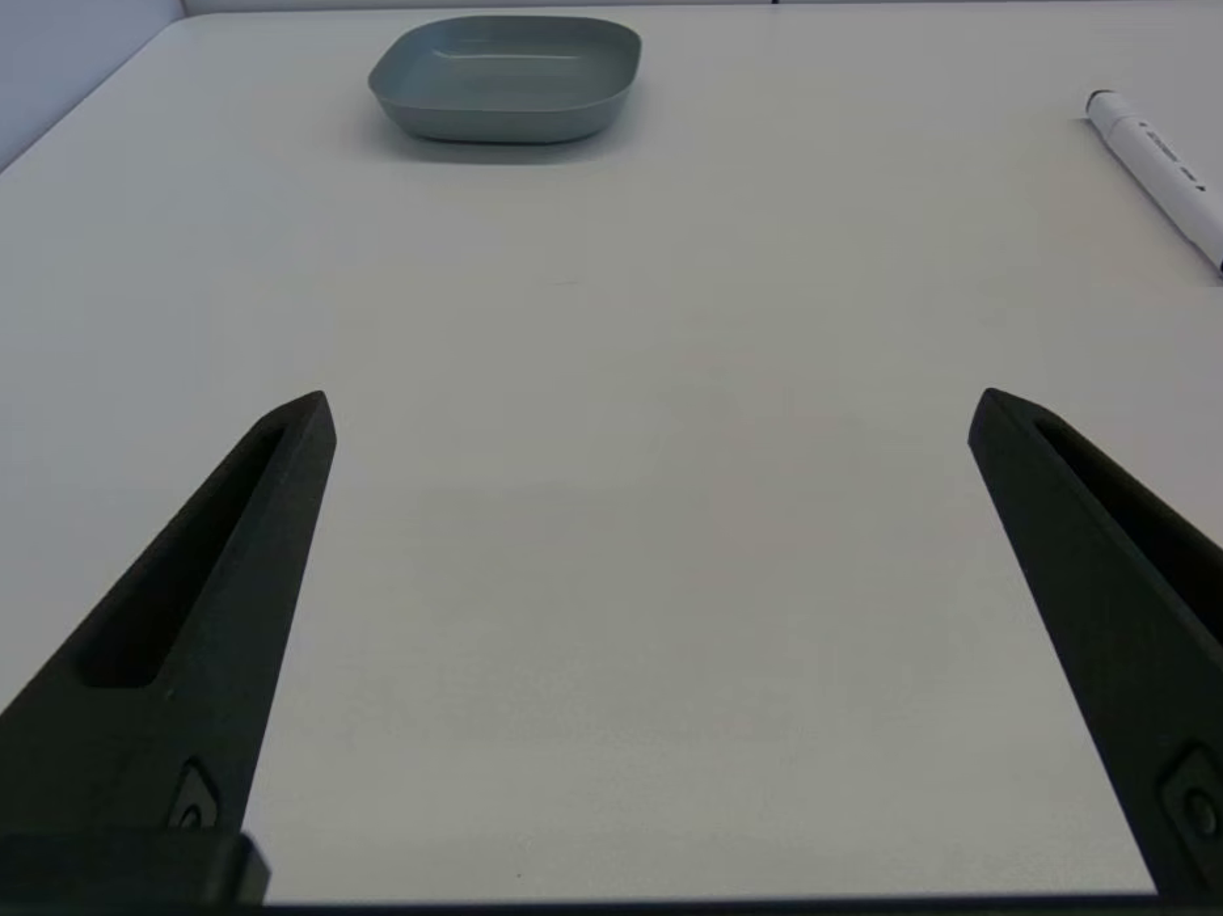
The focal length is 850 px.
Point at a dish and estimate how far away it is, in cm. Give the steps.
Pixel: (507, 77)
Edges: (368, 79), (635, 79)
Size in the image = 635 − 368 = 267 px
True size ≈ 13.6 cm
Depth = focal length × true size / size in the image = 850 × 13.6 / 267 = 43.3 cm
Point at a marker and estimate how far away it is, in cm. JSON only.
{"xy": [1175, 181], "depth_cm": 34.7}
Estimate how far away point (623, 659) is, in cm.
20.5
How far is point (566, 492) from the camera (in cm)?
24.7
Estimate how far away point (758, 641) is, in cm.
20.8
